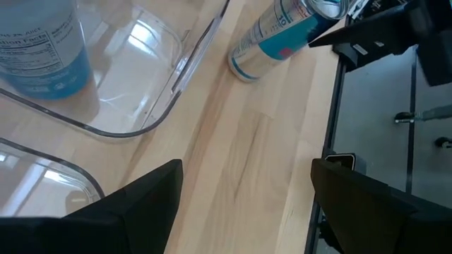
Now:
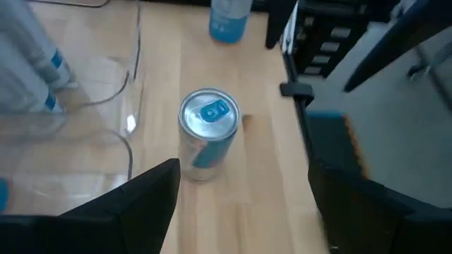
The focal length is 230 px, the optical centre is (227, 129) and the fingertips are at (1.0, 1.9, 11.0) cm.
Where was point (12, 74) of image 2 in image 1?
out of view
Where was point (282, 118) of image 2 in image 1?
[324, 66]
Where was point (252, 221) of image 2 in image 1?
[268, 135]
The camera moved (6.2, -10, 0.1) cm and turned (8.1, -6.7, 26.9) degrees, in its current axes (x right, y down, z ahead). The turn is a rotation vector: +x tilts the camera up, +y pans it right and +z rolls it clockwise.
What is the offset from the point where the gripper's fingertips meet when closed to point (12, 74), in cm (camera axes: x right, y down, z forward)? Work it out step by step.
Same point in image 1: out of view, so can't triangulate
Estimated depth ≈ 21.1 cm
Right of the camera ≈ -20.1 cm
Down from the camera ≈ -5.1 cm
Offset = (right, down, depth) - fingertips = (-20.1, -5.1, 21.1) - (1.0, 1.9, 11.0) = (-21.1, -7.0, 10.1) cm
If I closed now, would that point be between the fingertips? no
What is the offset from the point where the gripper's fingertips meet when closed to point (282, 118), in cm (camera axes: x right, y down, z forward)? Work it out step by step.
Same point in image 1: (324, 66)
Lens distortion: small
With the camera's turn undone = (324, 66) rotated by (-8.1, 6.7, -26.9) degrees = (319, 54)
Shift in y = 54 - 118 = -64 px
Pixels from centre = 54 - 129 = -75 px
Depth = (focal length × move down - pixels from centre × move ahead) / shift = (230 × (-10) - (-75) × 0.1) / (-64) = (-2300 - (-7.5)) / (-64) = -2292.5 / (-64) = 35.8 cm
Right of the camera = (x - centre x) × depth / focal length = (282 - 227) × 35.8 / 230 = 8.6 cm
Down from the camera = (y - centre y) × depth / focal length = (118 - 129) × 35.8 / 230 = -1.7 cm
Offset = (right, down, depth) - fingertips = (8.6, -1.7, 35.8) - (1.0, 1.9, 11.0) = (7.6, -3.6, 24.8) cm
If I closed now, would that point be between the fingertips? no
